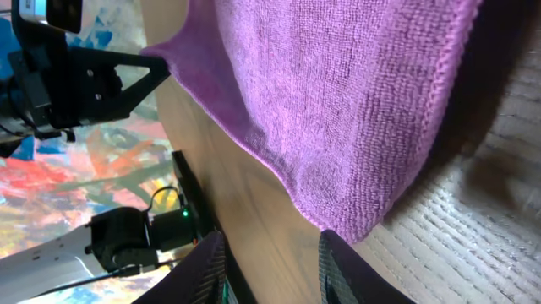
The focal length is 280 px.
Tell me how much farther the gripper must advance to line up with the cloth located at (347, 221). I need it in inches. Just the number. 0.7
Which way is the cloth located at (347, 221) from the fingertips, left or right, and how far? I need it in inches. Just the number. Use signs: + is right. 1.3
